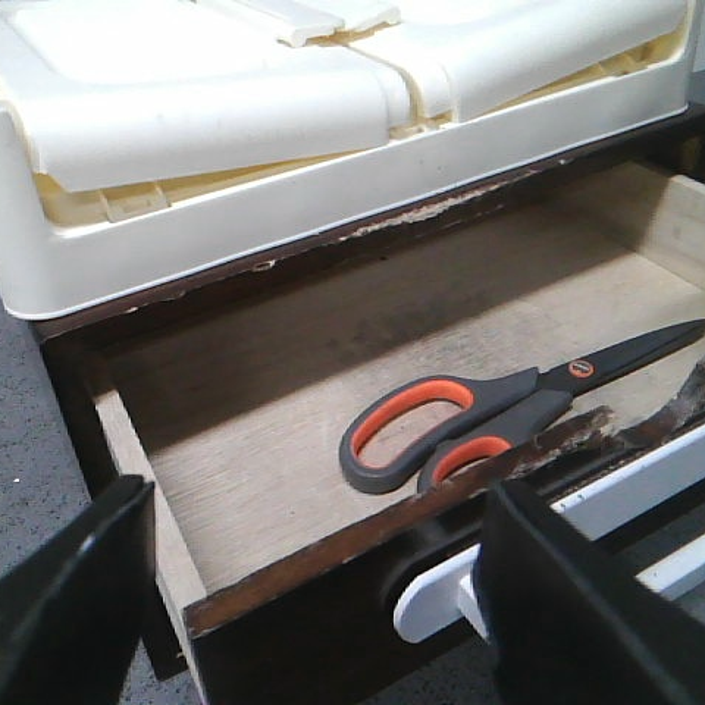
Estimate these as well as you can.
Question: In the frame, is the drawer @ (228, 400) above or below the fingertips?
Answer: above

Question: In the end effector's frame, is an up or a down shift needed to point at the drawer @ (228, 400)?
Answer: down

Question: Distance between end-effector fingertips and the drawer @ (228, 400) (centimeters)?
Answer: 22.2cm

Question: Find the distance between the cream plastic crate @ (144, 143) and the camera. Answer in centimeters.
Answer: 23.8cm

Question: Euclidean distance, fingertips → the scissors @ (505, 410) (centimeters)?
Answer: 21.2cm

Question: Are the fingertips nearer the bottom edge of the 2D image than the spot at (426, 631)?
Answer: no

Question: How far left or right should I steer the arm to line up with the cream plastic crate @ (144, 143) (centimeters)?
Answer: 5.5cm left

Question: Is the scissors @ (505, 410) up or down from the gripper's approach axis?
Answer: down

